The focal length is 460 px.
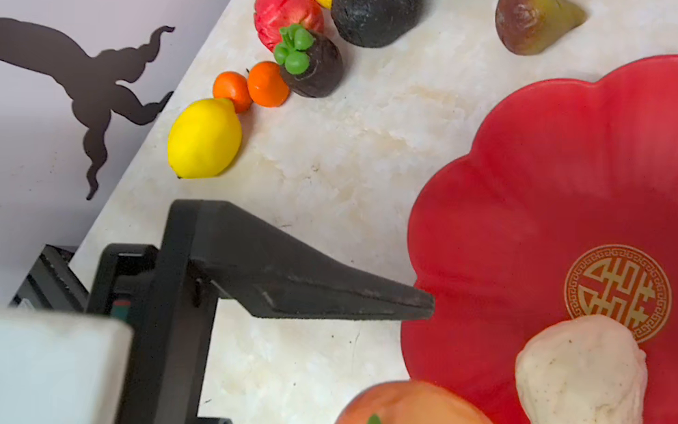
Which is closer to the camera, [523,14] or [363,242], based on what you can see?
[523,14]

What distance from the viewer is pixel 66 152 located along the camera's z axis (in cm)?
64.8

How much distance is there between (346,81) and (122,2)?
1.134ft

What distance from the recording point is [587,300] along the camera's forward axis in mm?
279

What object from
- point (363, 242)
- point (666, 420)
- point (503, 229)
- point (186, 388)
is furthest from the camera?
point (363, 242)

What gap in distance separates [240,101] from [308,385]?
29.2 centimetres

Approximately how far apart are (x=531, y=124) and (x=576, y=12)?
112mm

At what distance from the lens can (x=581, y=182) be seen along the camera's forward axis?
0.991 ft

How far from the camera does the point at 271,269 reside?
0.14 meters

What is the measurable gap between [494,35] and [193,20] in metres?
0.46

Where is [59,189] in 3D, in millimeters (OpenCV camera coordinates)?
(-367, -26, 658)

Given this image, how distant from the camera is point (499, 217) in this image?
1.036 ft

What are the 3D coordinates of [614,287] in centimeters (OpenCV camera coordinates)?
(17.5, 4.5, 27.3)

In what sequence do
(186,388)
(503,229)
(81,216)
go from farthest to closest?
(81,216), (503,229), (186,388)

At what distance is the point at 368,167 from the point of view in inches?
16.39

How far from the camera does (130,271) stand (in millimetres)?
147

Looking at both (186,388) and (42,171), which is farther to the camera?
(42,171)

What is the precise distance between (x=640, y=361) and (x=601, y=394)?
35 millimetres

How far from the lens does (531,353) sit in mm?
231

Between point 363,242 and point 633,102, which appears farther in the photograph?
point 363,242

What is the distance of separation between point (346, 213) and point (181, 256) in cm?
27.5

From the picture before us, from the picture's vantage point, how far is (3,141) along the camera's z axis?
1.965ft

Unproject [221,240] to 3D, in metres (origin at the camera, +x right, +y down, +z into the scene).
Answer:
(-0.035, 0.008, 0.145)
